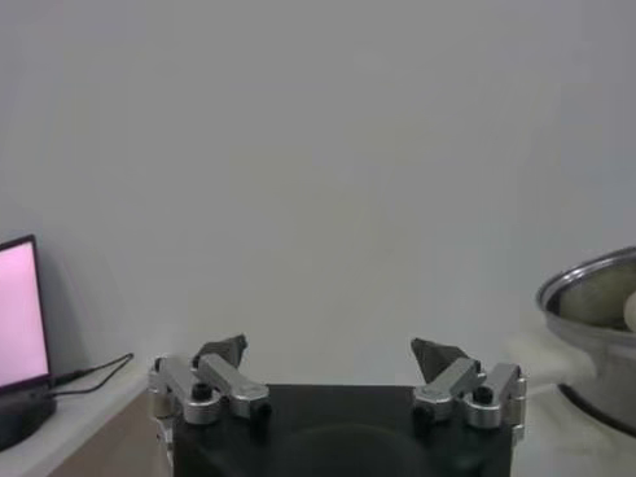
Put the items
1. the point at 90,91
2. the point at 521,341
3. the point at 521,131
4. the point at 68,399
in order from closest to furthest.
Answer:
the point at 521,341 < the point at 68,399 < the point at 521,131 < the point at 90,91

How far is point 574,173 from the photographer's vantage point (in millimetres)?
622

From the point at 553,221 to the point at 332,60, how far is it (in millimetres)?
408

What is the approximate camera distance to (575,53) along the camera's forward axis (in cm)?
61.0

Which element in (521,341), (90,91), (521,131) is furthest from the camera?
(90,91)

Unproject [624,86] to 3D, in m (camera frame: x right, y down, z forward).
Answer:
(0.438, -0.217, 0.607)

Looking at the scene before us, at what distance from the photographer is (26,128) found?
693 mm

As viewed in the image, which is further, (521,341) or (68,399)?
(68,399)

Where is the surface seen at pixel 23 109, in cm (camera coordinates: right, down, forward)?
(-48.4, -21.2, 69.1)

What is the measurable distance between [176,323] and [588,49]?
0.744 metres

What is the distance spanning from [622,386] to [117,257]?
0.676 meters

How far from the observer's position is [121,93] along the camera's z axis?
0.676 meters

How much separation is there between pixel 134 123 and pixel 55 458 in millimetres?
483

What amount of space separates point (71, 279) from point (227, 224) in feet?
0.926

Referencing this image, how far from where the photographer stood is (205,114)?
2.188ft

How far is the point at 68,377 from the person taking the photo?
678 millimetres

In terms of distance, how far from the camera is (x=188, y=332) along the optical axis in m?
0.691

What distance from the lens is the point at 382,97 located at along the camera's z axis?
25.23 inches

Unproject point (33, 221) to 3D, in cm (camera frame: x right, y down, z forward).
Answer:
(-47.6, -2.9, 70.1)

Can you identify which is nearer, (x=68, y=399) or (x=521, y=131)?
(x=68, y=399)

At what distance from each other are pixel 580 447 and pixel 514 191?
40.1cm

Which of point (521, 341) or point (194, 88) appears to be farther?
point (194, 88)

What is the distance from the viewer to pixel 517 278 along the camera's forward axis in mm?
640
